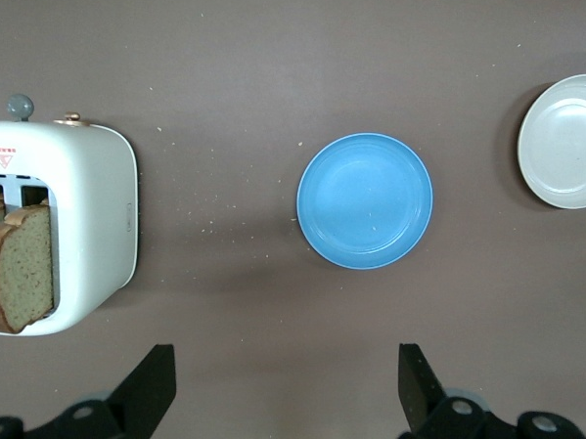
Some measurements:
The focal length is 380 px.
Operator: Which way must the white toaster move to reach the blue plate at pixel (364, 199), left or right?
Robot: right
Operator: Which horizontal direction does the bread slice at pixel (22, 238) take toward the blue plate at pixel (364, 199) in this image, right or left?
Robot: right
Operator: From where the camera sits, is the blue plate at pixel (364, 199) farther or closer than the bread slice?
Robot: farther
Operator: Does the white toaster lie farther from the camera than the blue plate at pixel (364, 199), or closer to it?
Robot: closer
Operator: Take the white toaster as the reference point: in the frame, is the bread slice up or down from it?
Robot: down
